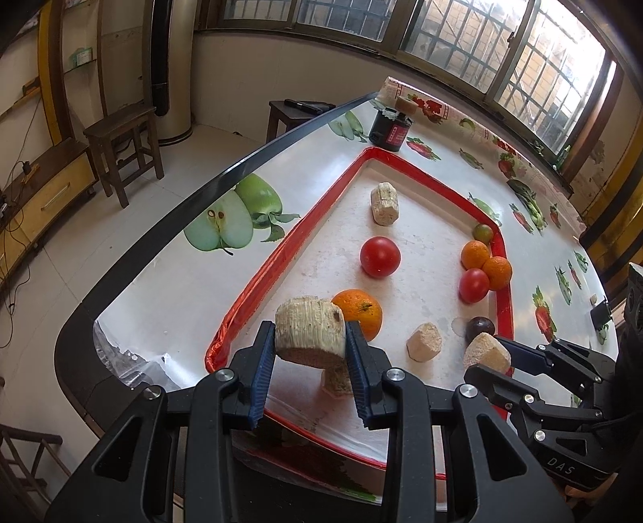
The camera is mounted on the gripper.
Input: How wide is the beige chunk at (309, 324) from the gripper's point of view? Report lengths in metres. Round it. Format: JSON
Output: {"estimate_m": 0.03}
Input: what depth is the wooden stool at (125, 120) at
Report lengths in metres. Round it. Format: JSON
Output: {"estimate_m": 0.84}
Input: distance from camera to the beige chunk at (309, 324)? Report lengths in metres. Round it. Format: JSON
Output: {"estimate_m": 0.10}
